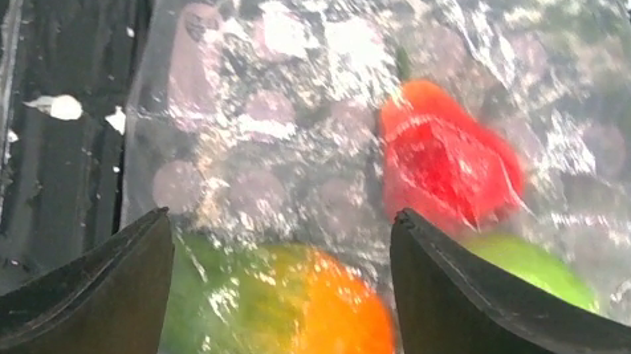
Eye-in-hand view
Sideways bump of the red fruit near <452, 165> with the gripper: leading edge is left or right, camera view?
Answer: Right.
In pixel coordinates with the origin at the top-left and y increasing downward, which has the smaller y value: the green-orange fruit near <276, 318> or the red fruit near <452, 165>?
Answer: The red fruit.
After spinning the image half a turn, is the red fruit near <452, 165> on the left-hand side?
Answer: Yes.
